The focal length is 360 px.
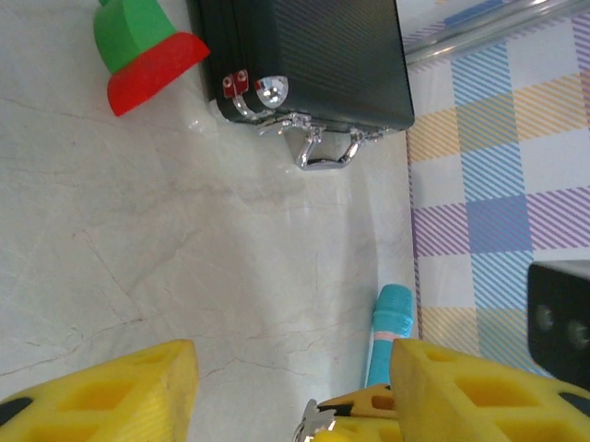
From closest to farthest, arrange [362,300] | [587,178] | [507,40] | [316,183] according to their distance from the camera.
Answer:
[316,183]
[362,300]
[587,178]
[507,40]

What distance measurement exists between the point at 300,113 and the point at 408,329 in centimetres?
28.6

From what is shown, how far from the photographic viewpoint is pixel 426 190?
2.157 ft

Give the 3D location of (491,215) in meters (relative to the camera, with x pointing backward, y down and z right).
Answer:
(-0.590, -0.010, 0.332)

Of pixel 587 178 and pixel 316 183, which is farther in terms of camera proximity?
pixel 587 178

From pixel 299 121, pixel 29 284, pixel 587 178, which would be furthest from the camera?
pixel 587 178

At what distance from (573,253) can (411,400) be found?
586mm

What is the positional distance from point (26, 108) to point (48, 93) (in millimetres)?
14

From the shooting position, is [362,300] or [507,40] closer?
[362,300]

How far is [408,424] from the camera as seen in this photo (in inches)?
3.15

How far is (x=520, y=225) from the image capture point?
0.564 metres

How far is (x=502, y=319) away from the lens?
0.562 metres

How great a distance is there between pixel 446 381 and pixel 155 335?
18.2cm

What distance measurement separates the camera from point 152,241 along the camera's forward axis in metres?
0.215

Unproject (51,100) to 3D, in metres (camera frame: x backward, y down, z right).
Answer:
(-0.178, -0.061, -0.119)

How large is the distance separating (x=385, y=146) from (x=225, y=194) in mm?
349

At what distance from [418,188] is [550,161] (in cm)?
20.4

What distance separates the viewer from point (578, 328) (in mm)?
123

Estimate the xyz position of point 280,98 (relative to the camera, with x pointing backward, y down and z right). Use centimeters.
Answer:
(-23.0, -7.8, -0.6)

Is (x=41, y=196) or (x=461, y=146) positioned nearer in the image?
(x=41, y=196)

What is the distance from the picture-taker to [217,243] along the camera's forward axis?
0.256 metres

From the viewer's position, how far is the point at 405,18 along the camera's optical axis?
2.001ft

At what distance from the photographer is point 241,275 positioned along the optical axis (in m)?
0.271
